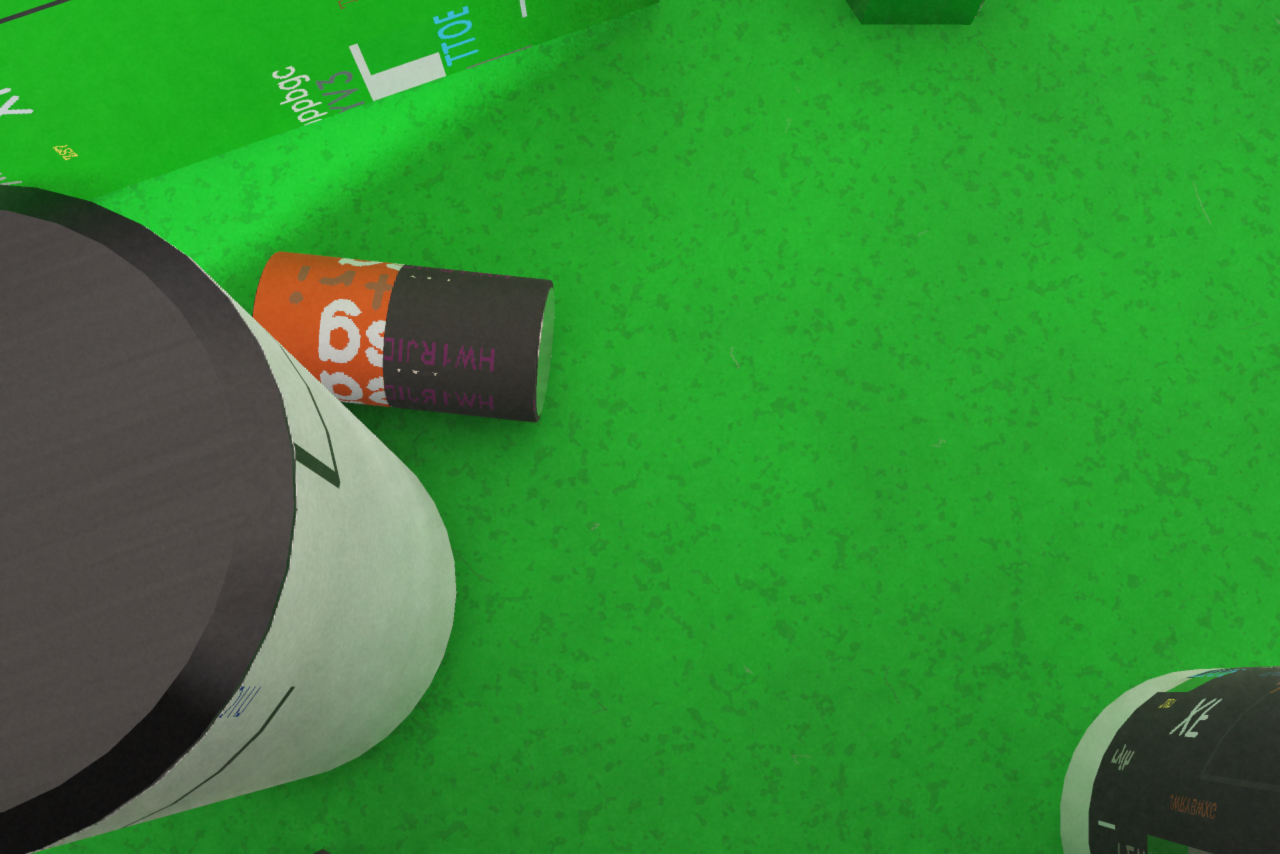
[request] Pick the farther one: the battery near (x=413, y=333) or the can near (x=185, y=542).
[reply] The battery.
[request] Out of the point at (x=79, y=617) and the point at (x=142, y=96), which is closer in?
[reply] The point at (x=79, y=617).
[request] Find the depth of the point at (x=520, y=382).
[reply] 223mm.
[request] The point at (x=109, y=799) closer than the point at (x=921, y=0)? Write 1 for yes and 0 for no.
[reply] 1
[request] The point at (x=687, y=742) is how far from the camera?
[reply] 234mm.
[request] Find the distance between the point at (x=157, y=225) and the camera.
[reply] 253mm.
